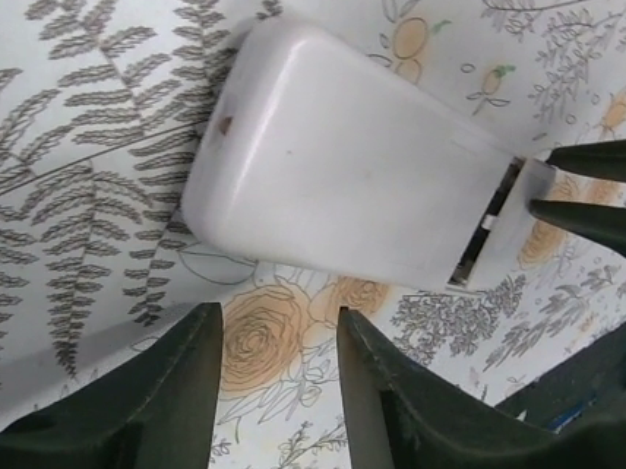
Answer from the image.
the spot at pixel <590, 84> or the spot at pixel <132, 297> nearer to camera
The spot at pixel <132, 297>, by the look of it.
camera to the spot at pixel <303, 231> distance pls
Maybe 13.8 centimetres.
how far between the spot at pixel <593, 63> and the spot at pixel <590, 84>
Close to 0.8 centimetres.
Is the spot at pixel <400, 183> nearer to the point the photo was taken from than the spot at pixel <593, 63>?
Yep.
